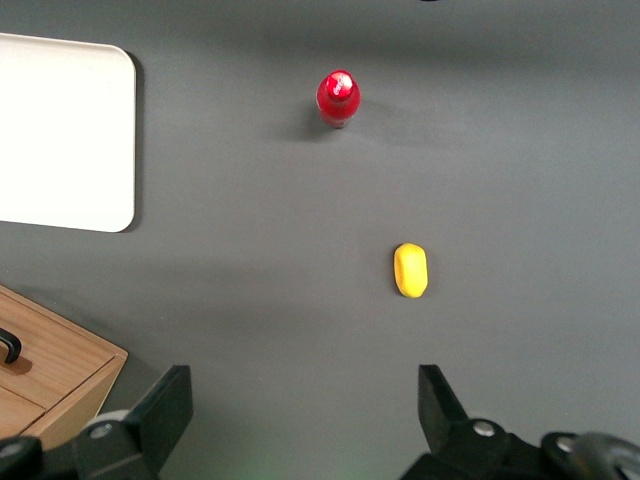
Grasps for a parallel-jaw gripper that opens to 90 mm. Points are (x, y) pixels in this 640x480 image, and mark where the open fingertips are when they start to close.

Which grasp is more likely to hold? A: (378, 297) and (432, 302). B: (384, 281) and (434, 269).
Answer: B

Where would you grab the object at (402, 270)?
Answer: [[388, 270], [429, 266]]

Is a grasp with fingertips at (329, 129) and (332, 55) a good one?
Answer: Yes

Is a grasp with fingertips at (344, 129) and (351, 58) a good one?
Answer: Yes

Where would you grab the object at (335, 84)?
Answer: [[310, 91], [364, 101]]

